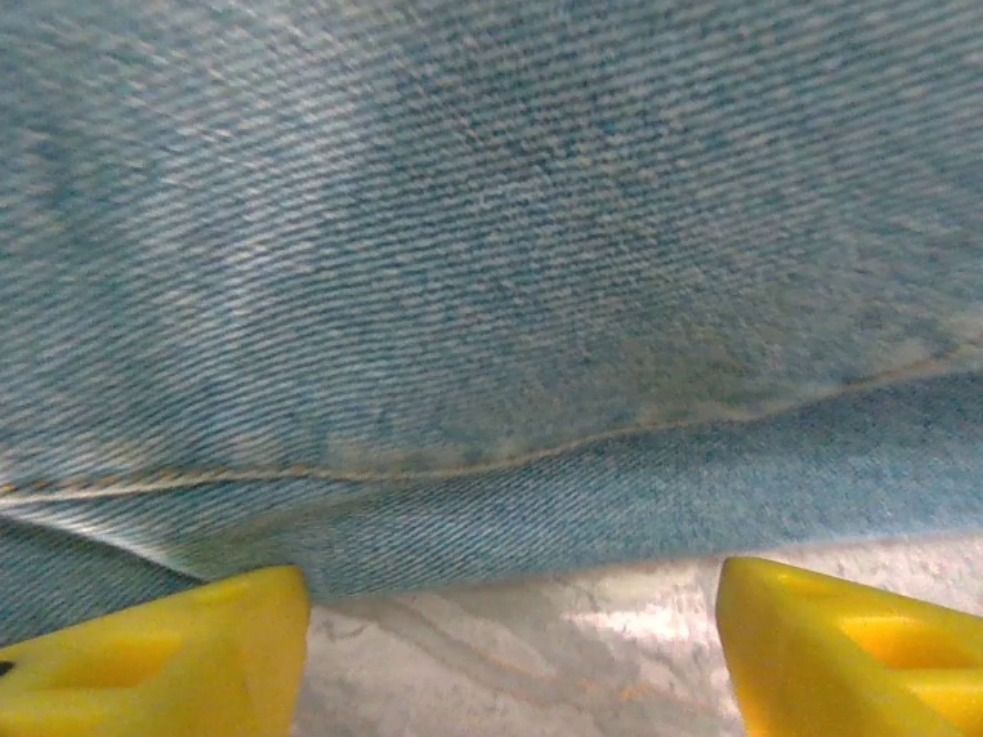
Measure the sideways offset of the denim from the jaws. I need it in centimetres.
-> Left: 1.3 cm.
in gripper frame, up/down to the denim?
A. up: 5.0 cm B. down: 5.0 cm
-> A. up: 5.0 cm
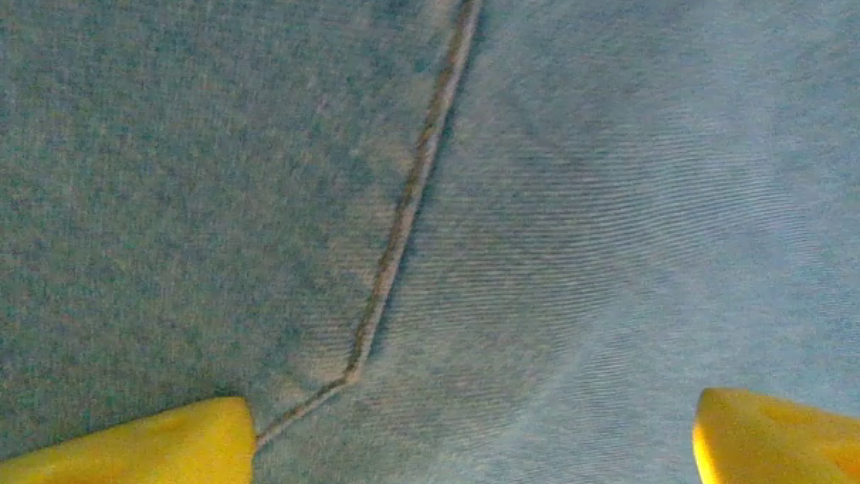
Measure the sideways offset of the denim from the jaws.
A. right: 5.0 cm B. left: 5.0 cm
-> A. right: 5.0 cm
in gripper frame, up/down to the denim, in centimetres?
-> Up: 1.0 cm.
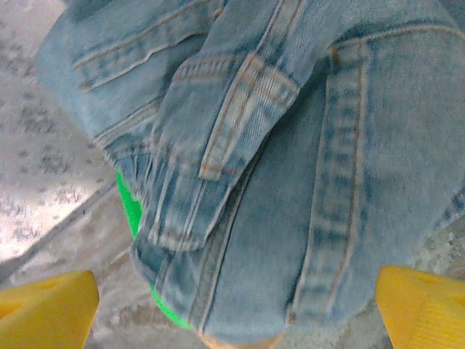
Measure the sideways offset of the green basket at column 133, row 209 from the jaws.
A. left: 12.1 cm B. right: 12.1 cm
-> A. left: 12.1 cm
